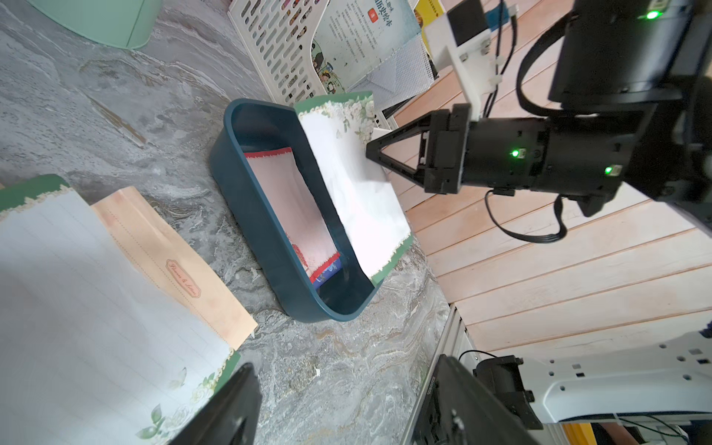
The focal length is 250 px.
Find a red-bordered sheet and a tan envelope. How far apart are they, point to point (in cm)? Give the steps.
Red-bordered sheet: at (288, 204), depth ≈ 33.0 cm
Tan envelope: at (173, 261), depth ≈ 18.4 cm
Offset in the image plane ≈ 7.1 cm
Depth offset = 33.0 − 18.4 = 14.6 cm
Total distance = √(offset in the image plane² + depth offset²) = √(7.1² + 14.6²) = 16.2 cm
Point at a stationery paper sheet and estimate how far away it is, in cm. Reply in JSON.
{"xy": [354, 184], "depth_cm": 24.9}
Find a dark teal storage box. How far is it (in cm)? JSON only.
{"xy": [231, 184], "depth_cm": 24.8}
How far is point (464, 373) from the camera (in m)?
0.081
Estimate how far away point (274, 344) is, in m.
0.247
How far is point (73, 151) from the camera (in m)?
0.187
